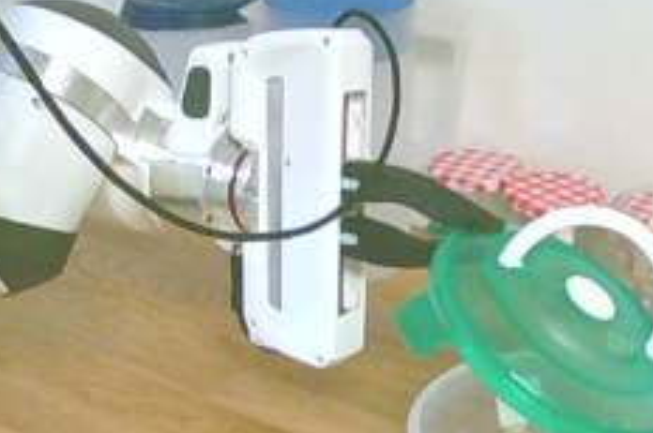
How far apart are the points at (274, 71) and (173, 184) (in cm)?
9.5
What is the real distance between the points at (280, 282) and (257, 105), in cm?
10.8
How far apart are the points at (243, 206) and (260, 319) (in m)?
0.075
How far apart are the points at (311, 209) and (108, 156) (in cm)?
12.6
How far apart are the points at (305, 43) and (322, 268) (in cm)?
13.0
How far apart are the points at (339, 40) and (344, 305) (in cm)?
16.3
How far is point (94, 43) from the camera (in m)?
0.629
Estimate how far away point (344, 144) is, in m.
0.646
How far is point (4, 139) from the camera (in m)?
0.607
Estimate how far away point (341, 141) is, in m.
0.630
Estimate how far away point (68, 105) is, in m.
0.622
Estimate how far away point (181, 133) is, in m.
0.661
